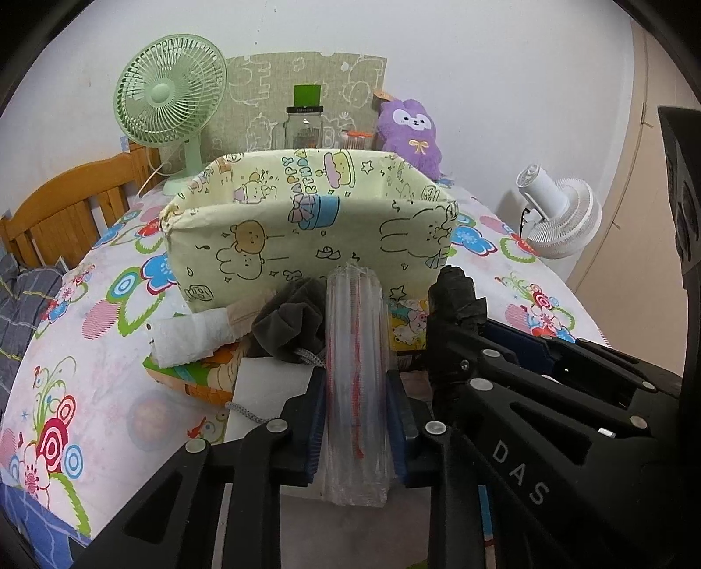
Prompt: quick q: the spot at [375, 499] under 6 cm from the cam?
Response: no

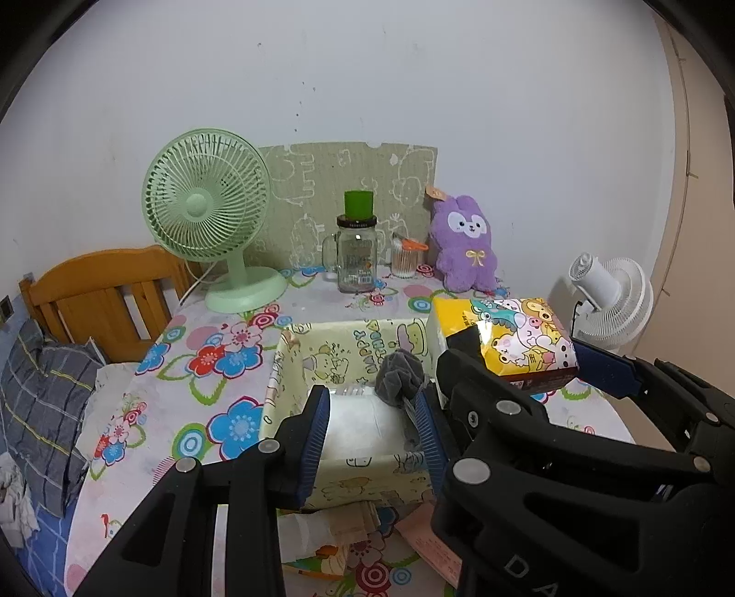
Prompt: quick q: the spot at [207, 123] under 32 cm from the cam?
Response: no

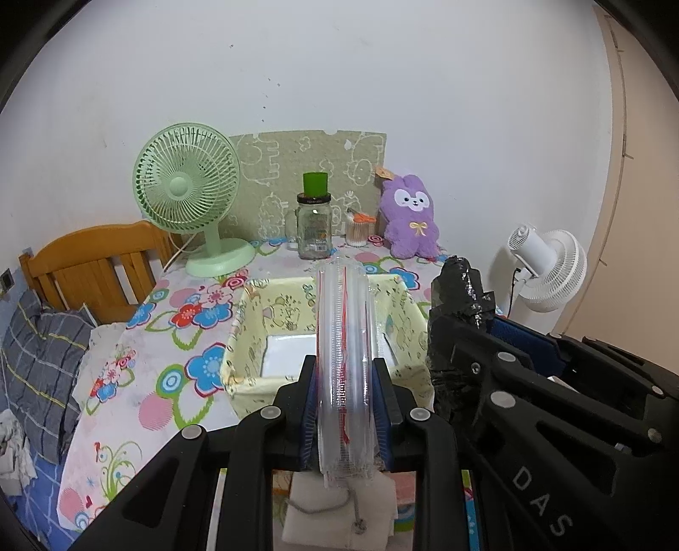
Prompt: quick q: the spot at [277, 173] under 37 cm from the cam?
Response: no

